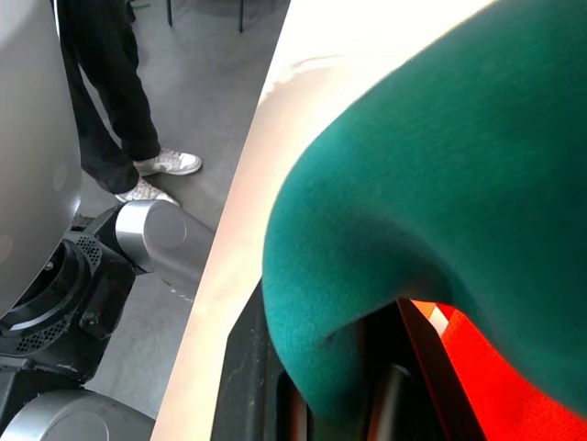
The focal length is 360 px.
<question>Depth estimate for pixel (102, 253), please.</question>
<answer>The depth is 0.344m.</answer>
<question>distance camera pixel (105, 330)</question>
<answer>0.337m.</answer>
<question>What's the camera depth reading for pixel (149, 249)?</question>
<answer>0.411m, roughly.</answer>
<question>Which lies at a shorter distance from the camera: pixel (160, 223) or pixel (369, 231)?</question>
<answer>Pixel (369, 231) is in front.</answer>
